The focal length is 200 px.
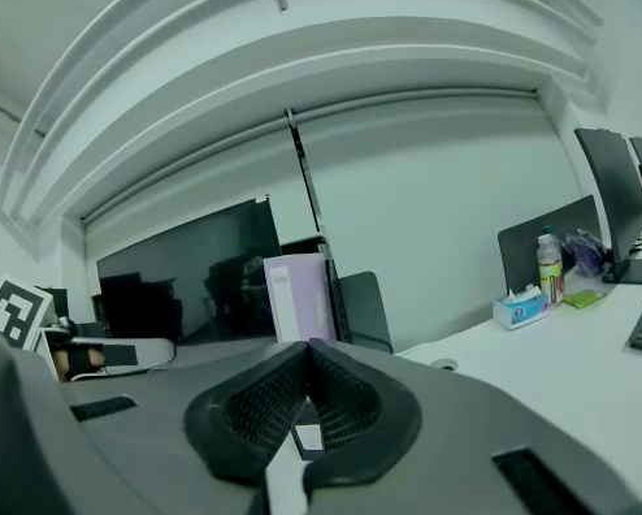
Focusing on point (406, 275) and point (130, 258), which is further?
point (406, 275)

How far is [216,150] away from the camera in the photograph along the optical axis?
2.726ft

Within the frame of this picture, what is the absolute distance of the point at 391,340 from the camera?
0.763 meters

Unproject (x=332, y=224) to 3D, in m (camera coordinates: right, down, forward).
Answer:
(0.046, -0.136, 0.793)

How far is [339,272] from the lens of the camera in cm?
78.9

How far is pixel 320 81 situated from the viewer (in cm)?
64.8

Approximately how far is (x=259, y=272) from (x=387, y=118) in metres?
0.905

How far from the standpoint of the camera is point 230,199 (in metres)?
0.834

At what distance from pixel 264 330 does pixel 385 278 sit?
0.546 meters

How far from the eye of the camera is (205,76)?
595mm

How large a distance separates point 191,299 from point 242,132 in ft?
2.712

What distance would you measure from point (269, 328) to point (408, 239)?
25.09 inches

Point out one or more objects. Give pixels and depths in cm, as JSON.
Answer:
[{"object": "folder", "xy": [298, 299], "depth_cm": 26.3}]

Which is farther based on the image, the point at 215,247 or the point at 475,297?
the point at 475,297

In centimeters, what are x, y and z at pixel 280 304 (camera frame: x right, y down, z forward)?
(-5.2, 6.1, 24.6)

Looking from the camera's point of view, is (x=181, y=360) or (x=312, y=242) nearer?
(x=181, y=360)

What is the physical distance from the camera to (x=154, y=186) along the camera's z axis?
0.873 meters

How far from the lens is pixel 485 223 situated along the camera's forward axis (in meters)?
0.730
